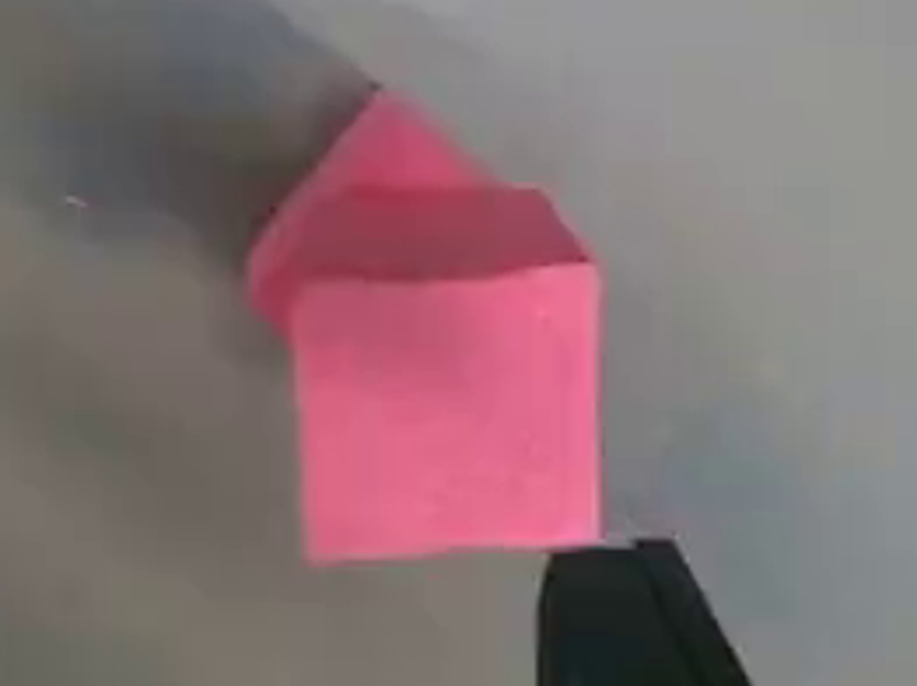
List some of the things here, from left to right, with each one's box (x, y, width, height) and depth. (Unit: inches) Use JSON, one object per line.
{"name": "pink block", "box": [245, 91, 249, 235], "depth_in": 14.5}
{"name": "pink block", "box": [290, 259, 308, 305], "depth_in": 10.5}

